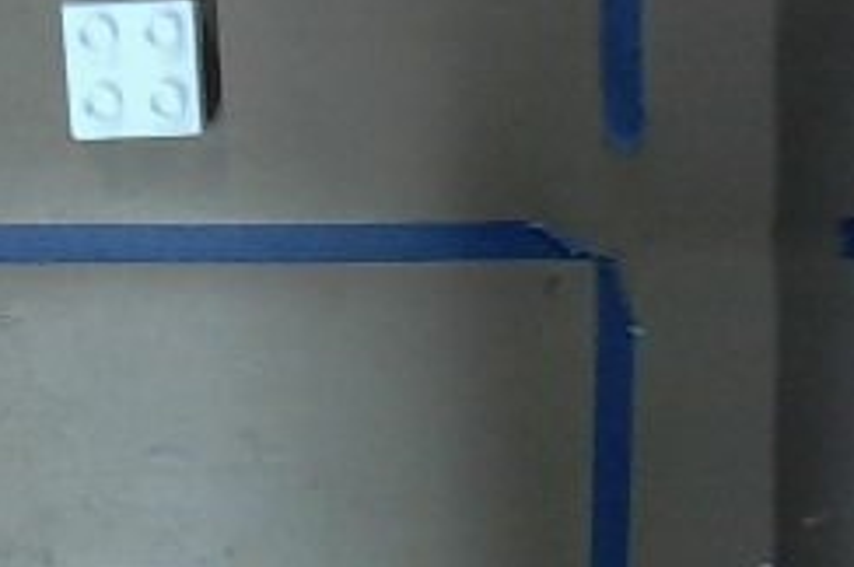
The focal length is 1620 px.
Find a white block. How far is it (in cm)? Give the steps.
Position in the image: (134, 47)
Edge pixels: (68, 68), (201, 68)
Size in the image = 201 - 68 = 133 px
Physical size ~ 3.3 cm
Depth = focal length * physical size / size in the image = 1620 * 3.3 / 133 = 40.2 cm
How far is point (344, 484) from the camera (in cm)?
43.5
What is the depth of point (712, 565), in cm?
43.3
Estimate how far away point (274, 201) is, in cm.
41.8
